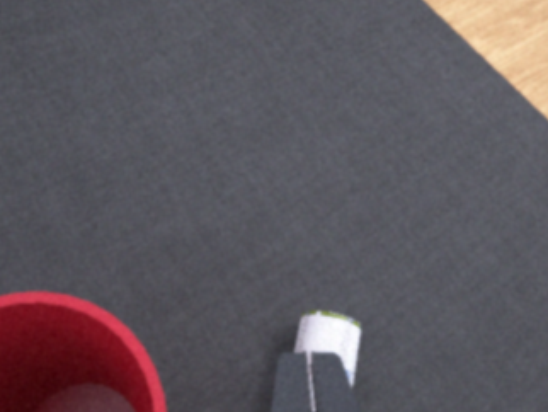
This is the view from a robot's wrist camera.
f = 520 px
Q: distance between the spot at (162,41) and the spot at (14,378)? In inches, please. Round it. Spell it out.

eight inches

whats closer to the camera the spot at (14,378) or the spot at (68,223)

the spot at (14,378)

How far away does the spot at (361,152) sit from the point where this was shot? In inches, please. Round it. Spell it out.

eleven inches

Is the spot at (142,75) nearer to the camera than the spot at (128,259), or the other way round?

the spot at (128,259)

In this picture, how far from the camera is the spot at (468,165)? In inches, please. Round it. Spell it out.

twelve inches

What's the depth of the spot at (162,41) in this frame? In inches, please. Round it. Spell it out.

twelve inches

